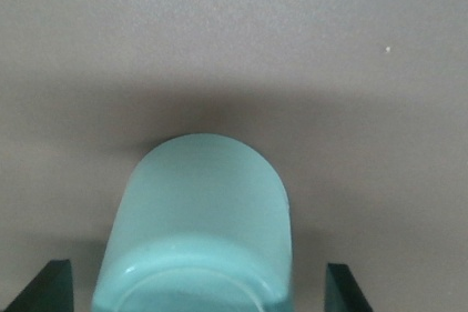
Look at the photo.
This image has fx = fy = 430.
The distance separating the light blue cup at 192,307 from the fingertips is 5.5 cm.
